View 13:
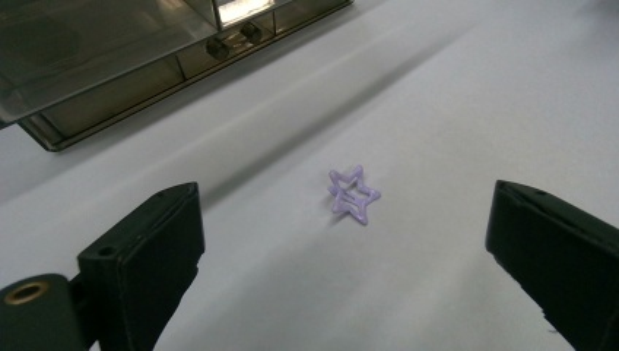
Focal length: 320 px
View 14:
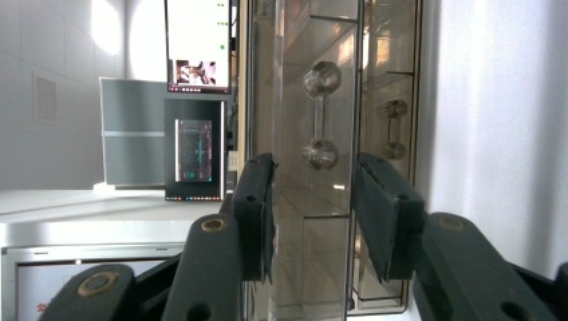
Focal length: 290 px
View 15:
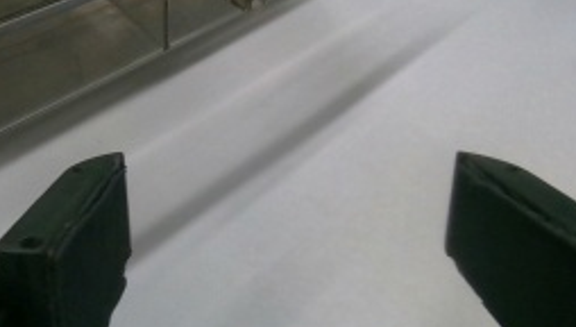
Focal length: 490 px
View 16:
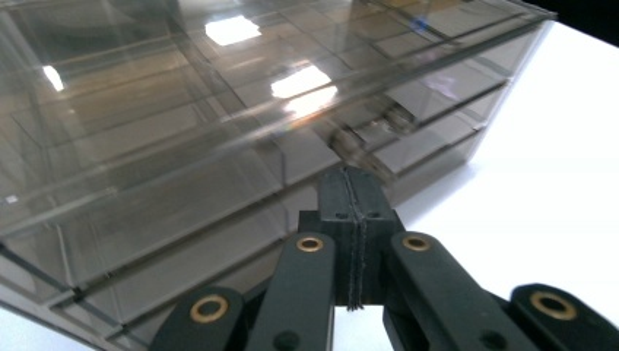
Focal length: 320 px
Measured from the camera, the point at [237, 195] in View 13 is 15.9 cm away.
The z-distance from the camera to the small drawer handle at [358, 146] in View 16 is 11.5 cm.
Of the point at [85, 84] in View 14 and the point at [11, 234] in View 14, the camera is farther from the point at [85, 84] in View 14.
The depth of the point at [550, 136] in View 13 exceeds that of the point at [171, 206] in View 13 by 10.9 cm.
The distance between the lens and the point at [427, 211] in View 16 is 20.4 cm.
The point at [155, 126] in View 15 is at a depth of 21.1 cm.
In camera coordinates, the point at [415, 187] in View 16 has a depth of 20.3 cm.
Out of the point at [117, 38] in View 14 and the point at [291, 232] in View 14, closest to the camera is the point at [291, 232] in View 14.
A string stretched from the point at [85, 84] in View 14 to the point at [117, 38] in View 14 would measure 73.4 cm.
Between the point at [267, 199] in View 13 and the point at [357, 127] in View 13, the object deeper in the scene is the point at [357, 127] in View 13.
